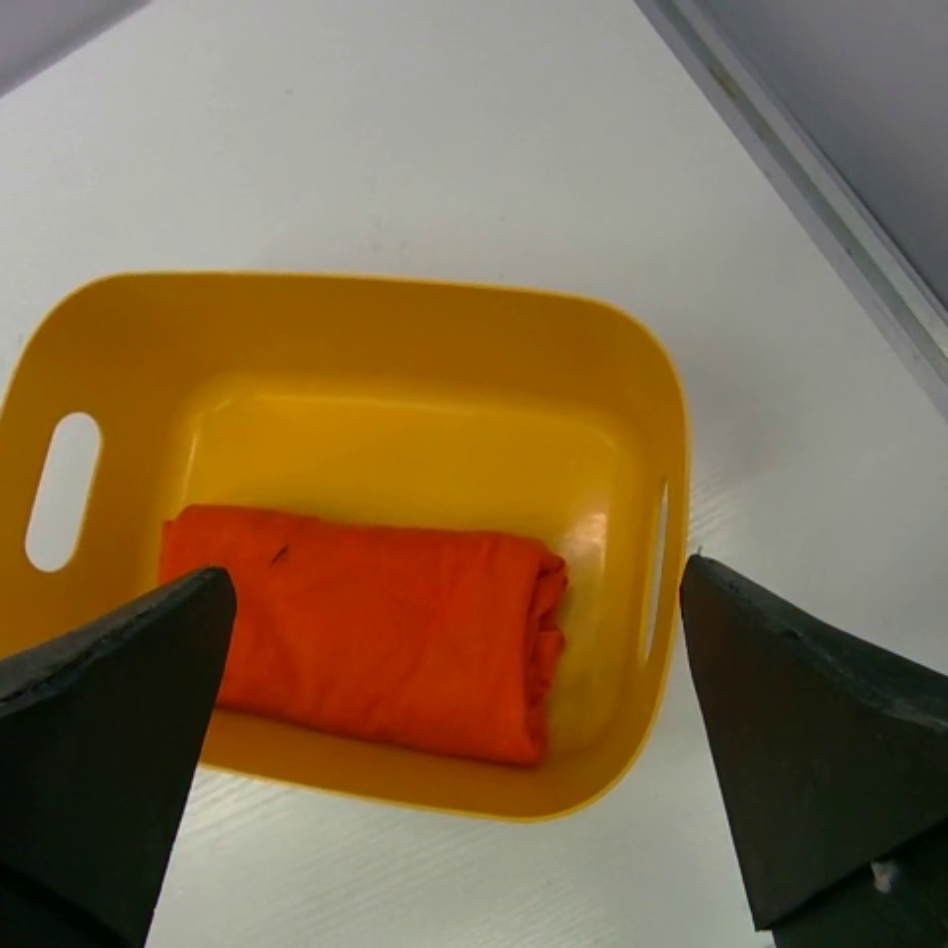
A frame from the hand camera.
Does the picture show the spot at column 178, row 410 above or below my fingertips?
In the picture, the spot at column 178, row 410 is above the fingertips.
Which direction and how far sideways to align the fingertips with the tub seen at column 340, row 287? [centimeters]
Best guess: 5.7cm left.
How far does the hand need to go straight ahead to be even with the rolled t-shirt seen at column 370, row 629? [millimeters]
The rolled t-shirt seen at column 370, row 629: 104mm.
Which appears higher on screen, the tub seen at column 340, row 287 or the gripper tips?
The tub seen at column 340, row 287 is higher in the frame.
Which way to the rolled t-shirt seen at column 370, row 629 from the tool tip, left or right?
Left for the rolled t-shirt seen at column 370, row 629.
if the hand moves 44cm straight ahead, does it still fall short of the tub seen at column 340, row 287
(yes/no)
No
